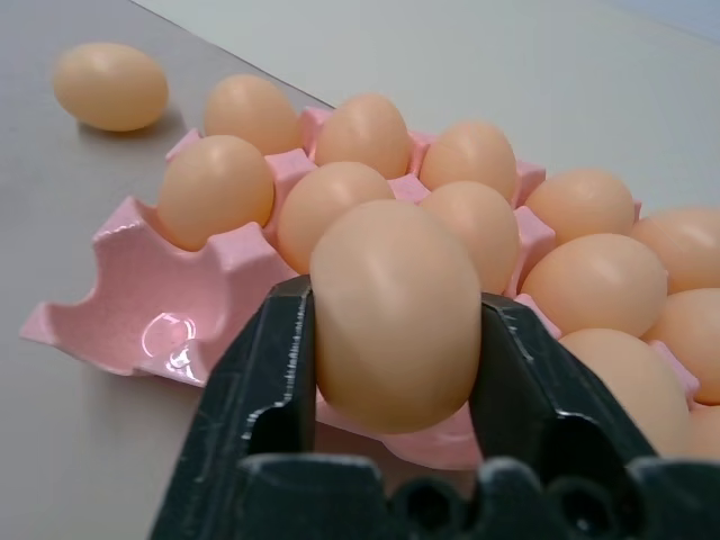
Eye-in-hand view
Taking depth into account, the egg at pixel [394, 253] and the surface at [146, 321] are 10.5 centimetres apart.
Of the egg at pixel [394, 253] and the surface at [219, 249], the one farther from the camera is the surface at [219, 249].
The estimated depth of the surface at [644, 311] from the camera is 14.4 centimetres.
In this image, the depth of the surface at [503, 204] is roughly 15.4 centimetres.
